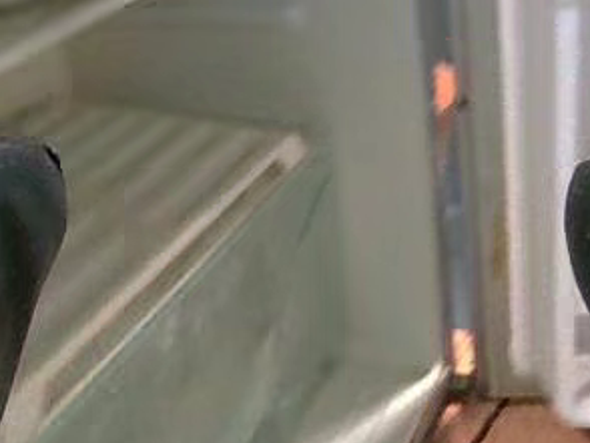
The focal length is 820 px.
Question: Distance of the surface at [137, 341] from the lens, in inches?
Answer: 18.7 inches

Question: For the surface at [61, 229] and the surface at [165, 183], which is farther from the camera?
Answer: the surface at [165, 183]

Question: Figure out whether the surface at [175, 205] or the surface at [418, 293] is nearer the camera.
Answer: the surface at [175, 205]

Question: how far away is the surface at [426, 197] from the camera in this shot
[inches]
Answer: 24.6 inches

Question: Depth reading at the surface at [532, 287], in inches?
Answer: 22.9 inches

